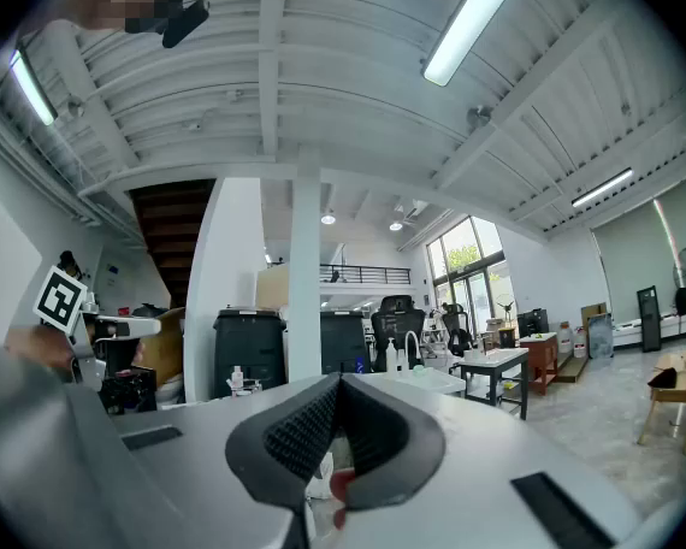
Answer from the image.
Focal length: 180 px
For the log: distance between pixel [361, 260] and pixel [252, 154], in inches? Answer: About 263.4 in.
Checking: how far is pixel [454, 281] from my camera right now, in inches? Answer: About 252.8 in.
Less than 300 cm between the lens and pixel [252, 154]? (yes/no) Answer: Yes.
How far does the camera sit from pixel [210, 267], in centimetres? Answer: About 144.0 cm.
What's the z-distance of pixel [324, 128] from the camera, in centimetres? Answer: About 146.5 cm.
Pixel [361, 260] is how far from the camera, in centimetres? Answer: About 790.7 cm.
